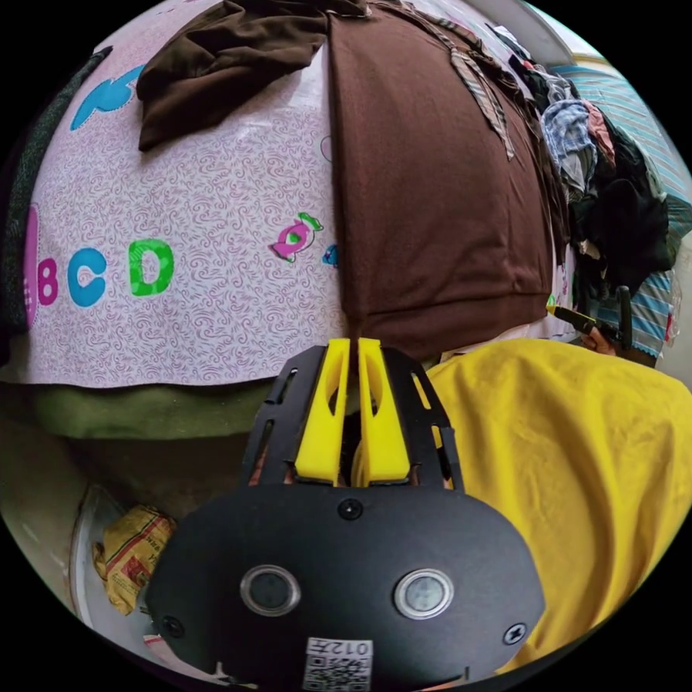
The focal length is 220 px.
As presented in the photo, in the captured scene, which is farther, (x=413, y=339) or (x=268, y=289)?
(x=413, y=339)

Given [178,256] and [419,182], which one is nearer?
[178,256]

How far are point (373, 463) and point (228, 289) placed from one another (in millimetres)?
145

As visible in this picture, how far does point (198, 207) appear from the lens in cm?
11.5

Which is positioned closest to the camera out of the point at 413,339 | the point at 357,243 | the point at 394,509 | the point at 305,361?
the point at 394,509

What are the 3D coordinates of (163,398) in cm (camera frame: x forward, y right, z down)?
(14.3, -15.6, 4.5)

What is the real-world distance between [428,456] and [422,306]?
18.6 centimetres

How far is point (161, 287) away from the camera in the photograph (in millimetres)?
121

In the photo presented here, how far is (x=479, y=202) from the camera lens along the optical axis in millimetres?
211

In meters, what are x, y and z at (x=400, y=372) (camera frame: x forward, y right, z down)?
(0.098, 0.025, 0.012)

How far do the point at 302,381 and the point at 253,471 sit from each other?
0.04 meters

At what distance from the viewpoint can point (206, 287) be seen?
0.13 metres

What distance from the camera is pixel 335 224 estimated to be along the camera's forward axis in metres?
0.17

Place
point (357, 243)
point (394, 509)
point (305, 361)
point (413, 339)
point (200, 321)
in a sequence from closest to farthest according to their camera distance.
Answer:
point (394, 509) < point (305, 361) < point (200, 321) < point (357, 243) < point (413, 339)

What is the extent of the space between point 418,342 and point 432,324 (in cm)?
2.6

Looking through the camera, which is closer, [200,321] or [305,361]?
[305,361]

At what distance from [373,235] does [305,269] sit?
0.07 m

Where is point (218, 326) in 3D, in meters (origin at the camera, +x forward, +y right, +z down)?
(0.143, -0.094, -0.015)

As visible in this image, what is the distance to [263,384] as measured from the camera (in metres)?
0.18

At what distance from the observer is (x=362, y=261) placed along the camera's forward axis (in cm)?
17.4

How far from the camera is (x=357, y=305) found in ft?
0.59

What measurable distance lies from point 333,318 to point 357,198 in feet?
0.35

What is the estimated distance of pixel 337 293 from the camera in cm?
18.6
